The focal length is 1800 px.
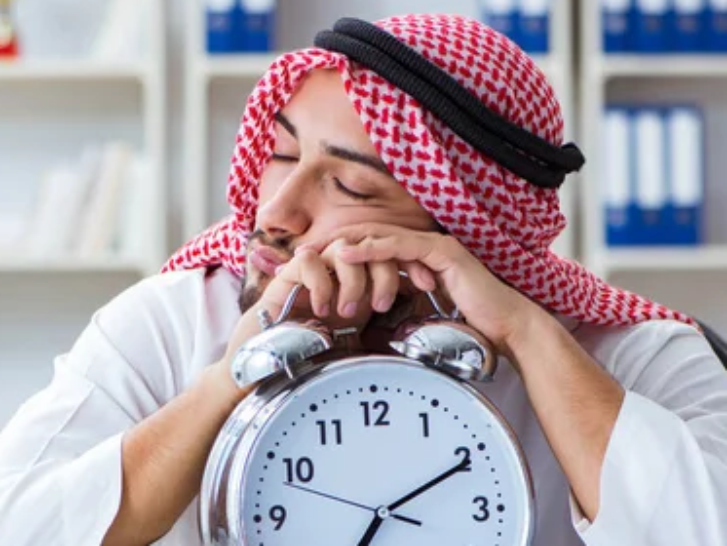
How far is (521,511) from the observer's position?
1413mm

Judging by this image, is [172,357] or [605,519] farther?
[172,357]

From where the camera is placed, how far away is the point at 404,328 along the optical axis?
1.45 m

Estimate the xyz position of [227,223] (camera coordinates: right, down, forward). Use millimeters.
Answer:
(-138, -50, 1812)

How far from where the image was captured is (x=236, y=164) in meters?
1.73

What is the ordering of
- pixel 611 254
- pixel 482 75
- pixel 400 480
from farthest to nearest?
1. pixel 611 254
2. pixel 482 75
3. pixel 400 480

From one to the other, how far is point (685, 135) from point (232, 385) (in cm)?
263

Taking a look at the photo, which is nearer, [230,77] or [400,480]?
[400,480]

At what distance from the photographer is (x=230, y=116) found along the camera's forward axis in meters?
4.27

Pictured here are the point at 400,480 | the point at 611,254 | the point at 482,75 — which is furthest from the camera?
the point at 611,254

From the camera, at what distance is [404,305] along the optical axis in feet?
5.18

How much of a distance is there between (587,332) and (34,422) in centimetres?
56

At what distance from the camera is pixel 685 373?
1.75 m

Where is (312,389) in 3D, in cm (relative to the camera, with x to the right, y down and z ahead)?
(-4, 9, 139)

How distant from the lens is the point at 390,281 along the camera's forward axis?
1.50 metres

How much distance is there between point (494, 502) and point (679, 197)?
264 centimetres

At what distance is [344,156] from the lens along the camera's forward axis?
1619 millimetres

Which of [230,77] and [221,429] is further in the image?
[230,77]

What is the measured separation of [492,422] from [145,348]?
1.45 feet

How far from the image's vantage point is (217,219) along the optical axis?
13.7ft

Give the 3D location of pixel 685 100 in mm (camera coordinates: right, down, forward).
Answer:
(761, -408, 4292)

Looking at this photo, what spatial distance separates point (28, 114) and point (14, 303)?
45 cm
